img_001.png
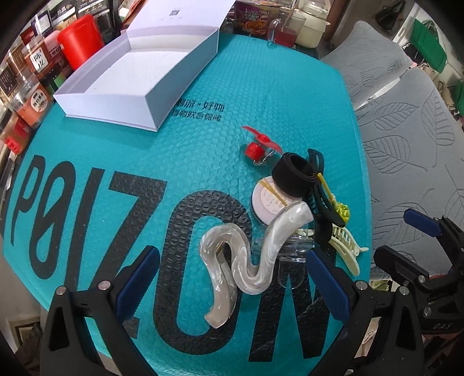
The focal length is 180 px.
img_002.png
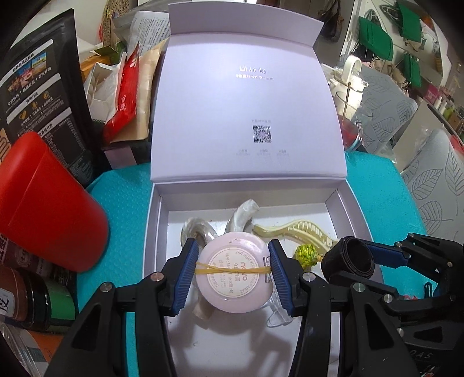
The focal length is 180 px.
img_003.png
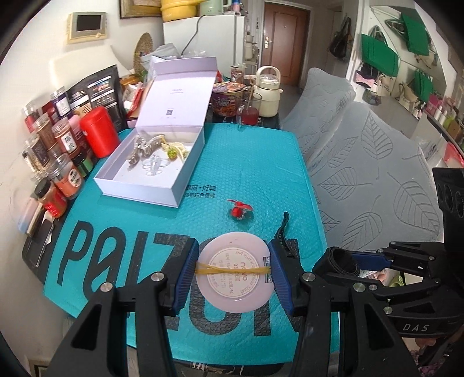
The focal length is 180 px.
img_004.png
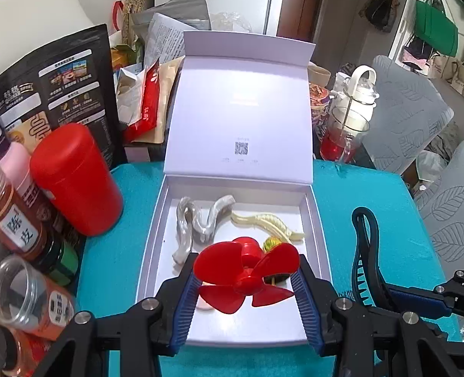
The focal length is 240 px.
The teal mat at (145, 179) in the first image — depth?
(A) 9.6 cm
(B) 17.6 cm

(B) 17.6 cm

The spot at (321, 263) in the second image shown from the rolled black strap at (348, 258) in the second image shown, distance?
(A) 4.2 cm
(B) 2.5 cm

(B) 2.5 cm

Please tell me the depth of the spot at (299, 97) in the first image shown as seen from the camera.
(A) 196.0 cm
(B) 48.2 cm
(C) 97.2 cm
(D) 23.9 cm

(D) 23.9 cm

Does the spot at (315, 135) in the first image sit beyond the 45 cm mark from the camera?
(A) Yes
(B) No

(B) No

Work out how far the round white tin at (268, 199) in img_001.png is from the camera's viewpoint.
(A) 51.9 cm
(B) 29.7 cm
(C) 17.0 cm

(C) 17.0 cm

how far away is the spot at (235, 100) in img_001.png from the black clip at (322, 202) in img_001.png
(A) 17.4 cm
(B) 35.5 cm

(A) 17.4 cm

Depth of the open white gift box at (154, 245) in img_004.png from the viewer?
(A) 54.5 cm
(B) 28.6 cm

(B) 28.6 cm

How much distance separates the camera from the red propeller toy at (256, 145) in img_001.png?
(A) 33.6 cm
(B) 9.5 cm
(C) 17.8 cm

(C) 17.8 cm

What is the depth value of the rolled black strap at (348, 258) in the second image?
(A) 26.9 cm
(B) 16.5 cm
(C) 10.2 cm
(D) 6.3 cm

(C) 10.2 cm

